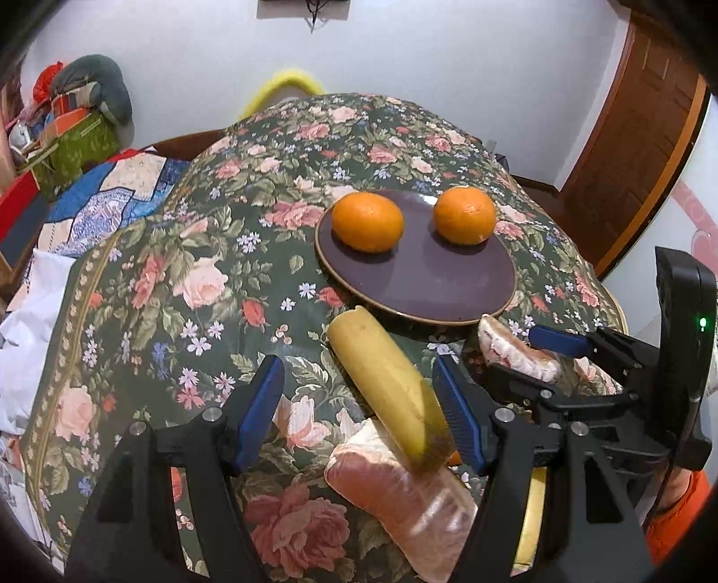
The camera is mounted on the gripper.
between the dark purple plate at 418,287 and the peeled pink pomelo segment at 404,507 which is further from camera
The dark purple plate is further away.
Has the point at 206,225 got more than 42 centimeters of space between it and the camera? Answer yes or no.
No.
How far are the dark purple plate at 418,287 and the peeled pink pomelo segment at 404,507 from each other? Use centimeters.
Just about 16.8 centimeters.
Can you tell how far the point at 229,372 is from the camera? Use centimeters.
The depth is 15.4 centimeters.
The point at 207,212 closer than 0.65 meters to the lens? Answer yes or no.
Yes.
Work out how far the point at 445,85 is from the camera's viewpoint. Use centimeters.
Estimated at 115.0 centimeters.
